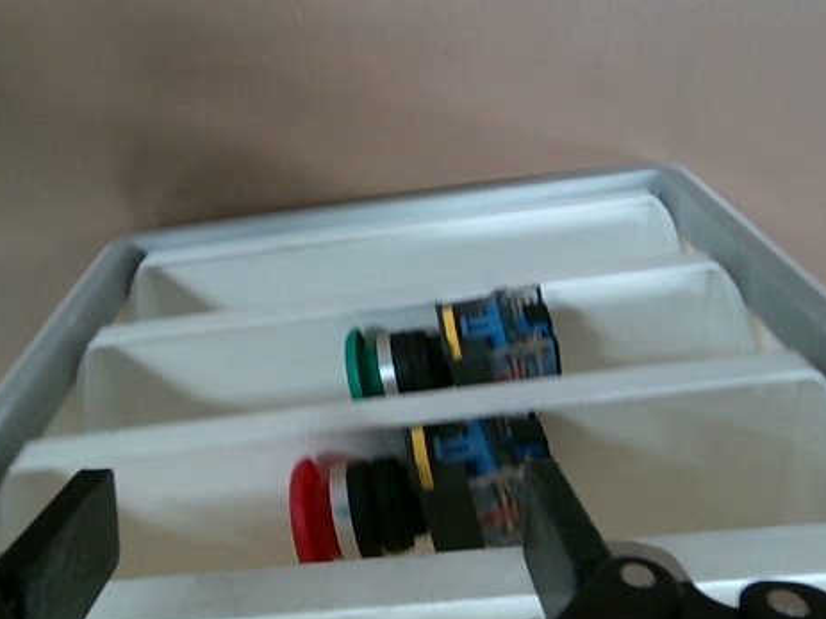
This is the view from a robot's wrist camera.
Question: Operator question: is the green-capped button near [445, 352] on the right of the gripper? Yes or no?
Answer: Yes.

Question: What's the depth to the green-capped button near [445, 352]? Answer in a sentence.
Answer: The distance from the camera to the green-capped button near [445, 352] comes out to 9.8 inches.

